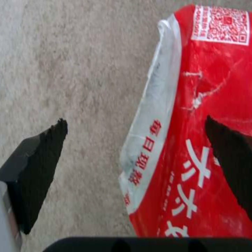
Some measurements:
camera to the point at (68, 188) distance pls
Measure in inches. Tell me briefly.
Roughly 7.7 in.

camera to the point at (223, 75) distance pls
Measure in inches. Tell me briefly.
Roughly 4.5 in.

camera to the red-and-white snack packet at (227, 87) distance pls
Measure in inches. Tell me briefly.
Roughly 4.4 in.

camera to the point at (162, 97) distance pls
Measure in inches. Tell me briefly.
Roughly 4.0 in.

